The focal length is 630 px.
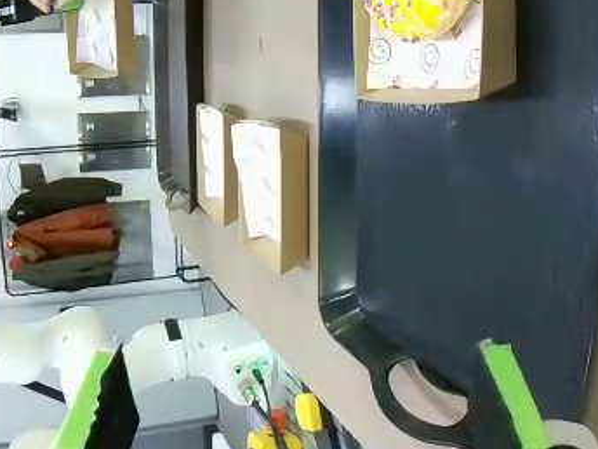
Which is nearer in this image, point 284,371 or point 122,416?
point 122,416

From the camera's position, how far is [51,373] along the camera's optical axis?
1086mm

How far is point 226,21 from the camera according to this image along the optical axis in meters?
0.794

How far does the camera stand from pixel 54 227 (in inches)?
159.04

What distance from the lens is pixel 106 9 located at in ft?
2.169

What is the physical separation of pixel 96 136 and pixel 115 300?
1203mm

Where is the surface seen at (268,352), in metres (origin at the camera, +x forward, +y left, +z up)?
(1.157, 0.056, -0.237)

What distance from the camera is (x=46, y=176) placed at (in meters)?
4.167

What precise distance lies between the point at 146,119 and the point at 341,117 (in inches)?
165.54

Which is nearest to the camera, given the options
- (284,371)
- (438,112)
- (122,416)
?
(122,416)

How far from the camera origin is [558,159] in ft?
0.974

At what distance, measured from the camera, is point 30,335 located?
1.065 meters

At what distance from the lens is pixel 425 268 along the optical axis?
420 millimetres

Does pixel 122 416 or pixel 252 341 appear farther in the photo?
pixel 252 341

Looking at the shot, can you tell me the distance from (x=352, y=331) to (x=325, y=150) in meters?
0.146

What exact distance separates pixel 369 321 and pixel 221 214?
0.367 metres

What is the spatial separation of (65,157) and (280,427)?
3.611 m

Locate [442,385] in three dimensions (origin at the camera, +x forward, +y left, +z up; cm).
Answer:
(40.2, -9.5, -10.7)

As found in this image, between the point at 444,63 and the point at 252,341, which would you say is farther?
the point at 252,341

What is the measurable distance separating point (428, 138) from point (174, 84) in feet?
2.433

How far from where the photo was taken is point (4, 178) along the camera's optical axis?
4058mm

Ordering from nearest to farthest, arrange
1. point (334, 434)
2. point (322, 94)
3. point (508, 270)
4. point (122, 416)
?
point (122, 416), point (508, 270), point (322, 94), point (334, 434)

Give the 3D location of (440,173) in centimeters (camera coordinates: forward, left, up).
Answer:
(39.2, -9.0, 3.2)
